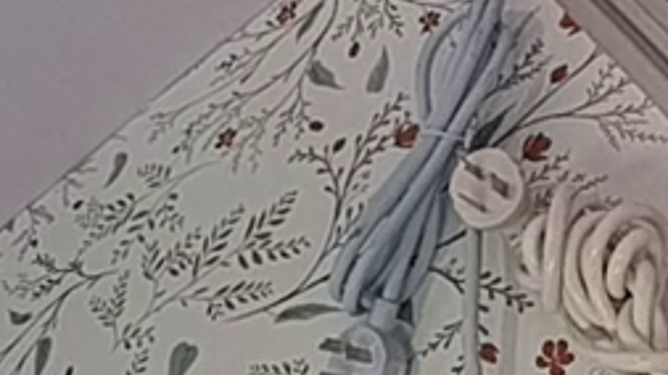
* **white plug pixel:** x=492, y=191
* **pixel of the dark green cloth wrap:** Not in the image
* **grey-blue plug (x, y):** x=365, y=360
